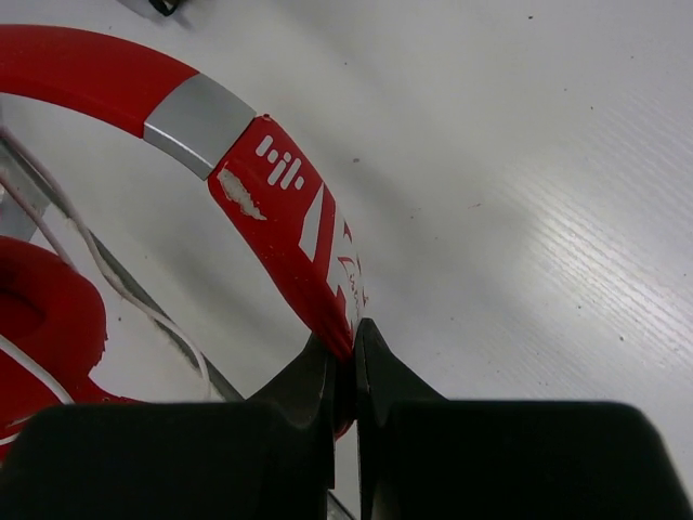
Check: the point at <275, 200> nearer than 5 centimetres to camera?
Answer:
no
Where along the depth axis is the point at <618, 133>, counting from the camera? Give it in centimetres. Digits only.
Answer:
25.4
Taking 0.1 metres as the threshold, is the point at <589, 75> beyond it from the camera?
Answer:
yes
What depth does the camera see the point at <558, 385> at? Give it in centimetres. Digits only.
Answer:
27.7
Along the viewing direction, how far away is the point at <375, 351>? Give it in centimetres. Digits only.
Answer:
10.7
